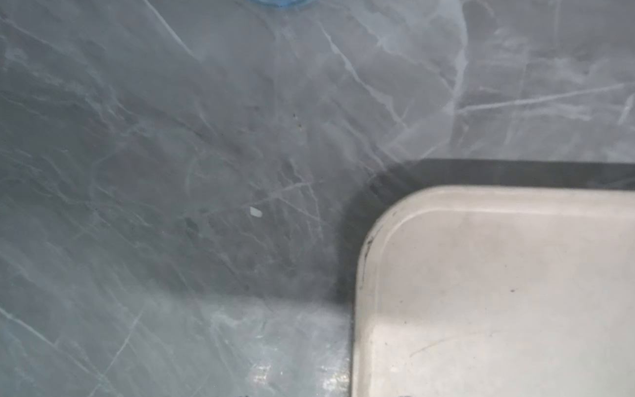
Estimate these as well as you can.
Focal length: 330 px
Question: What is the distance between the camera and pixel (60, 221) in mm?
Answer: 158 mm

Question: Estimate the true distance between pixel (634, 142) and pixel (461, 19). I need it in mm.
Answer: 83 mm

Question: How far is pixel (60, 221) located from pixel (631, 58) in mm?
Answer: 253 mm

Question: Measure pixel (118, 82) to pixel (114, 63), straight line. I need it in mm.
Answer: 8 mm

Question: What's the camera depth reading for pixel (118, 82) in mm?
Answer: 153 mm

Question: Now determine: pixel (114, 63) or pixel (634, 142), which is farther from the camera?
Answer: pixel (114, 63)

